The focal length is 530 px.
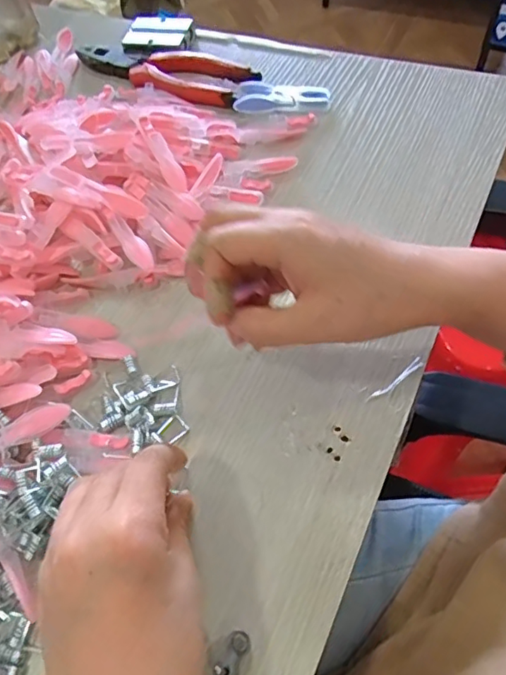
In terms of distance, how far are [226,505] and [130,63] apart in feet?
1.381

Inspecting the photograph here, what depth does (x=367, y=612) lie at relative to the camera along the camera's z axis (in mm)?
335

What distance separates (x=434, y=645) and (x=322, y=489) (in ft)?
0.385

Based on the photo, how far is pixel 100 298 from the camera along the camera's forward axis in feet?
1.235

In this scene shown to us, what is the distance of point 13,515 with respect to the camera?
29.5cm

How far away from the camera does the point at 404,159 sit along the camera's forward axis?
1.334 ft

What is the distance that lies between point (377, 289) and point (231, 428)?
12.6 cm

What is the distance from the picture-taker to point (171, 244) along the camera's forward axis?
1.221 feet

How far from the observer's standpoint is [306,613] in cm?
26.1

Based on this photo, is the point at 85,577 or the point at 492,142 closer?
the point at 85,577

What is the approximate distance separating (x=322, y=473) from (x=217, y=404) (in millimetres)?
76

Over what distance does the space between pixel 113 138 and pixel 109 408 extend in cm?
21.6

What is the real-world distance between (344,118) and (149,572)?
0.372m

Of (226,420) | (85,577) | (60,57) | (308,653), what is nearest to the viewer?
(85,577)

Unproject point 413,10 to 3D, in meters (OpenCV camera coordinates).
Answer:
(0.529, -1.080, 1.758)

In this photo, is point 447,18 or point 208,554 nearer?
point 208,554

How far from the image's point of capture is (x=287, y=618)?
10.29 inches

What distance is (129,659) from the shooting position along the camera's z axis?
0.648 ft

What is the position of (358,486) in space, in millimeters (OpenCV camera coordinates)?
(57, 81, 289)

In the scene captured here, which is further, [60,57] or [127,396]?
[60,57]

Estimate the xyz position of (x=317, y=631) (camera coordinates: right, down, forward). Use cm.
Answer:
(3.1, 14.2, 25.8)

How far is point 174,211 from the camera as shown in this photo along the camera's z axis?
386mm

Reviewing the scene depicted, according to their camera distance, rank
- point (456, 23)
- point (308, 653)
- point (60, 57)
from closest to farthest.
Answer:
1. point (308, 653)
2. point (60, 57)
3. point (456, 23)
